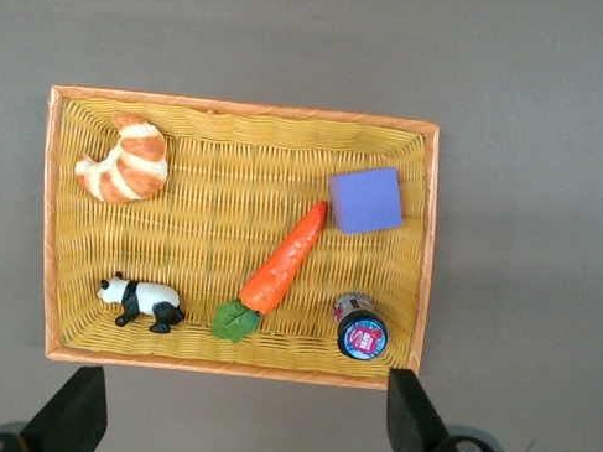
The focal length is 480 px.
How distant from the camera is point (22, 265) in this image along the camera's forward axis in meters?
0.54

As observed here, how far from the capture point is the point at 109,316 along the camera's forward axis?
0.54 m

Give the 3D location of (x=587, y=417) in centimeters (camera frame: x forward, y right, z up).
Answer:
(60.5, 34.8, -23.4)

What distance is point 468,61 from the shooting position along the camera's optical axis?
21.48 inches

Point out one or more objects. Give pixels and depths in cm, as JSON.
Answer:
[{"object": "toy panda", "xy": [140, 302], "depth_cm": 51.7}, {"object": "carrot", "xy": [282, 269], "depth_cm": 51.9}, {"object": "yellow-orange tray", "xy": [247, 367], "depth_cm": 50.2}, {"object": "croissant", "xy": [126, 160], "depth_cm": 48.3}, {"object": "purple block", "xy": [363, 199], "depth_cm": 48.6}, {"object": "small jar", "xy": [360, 328], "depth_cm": 47.9}]

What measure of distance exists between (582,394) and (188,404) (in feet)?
1.56

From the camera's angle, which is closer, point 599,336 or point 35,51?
point 35,51

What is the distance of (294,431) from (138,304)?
0.24 meters

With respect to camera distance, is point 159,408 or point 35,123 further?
point 159,408

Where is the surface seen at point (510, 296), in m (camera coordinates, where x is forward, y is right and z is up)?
(0.581, 0.247, -0.083)

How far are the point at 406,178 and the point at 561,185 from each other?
195mm

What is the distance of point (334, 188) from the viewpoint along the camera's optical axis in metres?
0.50

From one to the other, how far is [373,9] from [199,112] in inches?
8.98

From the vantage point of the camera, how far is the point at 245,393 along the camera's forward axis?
57.5 centimetres

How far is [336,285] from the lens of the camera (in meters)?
0.56

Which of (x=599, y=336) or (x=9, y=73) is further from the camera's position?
(x=599, y=336)

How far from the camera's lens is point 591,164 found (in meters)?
0.57

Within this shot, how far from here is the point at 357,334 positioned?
47.9cm
